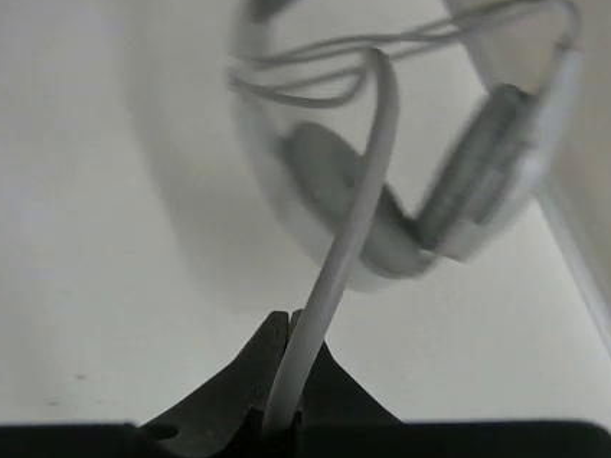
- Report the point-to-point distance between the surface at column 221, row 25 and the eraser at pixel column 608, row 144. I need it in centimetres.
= Can't see any eraser
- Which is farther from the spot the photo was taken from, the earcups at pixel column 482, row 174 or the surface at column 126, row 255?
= surface at column 126, row 255
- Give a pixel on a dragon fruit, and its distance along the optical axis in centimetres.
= Dragon fruit not found
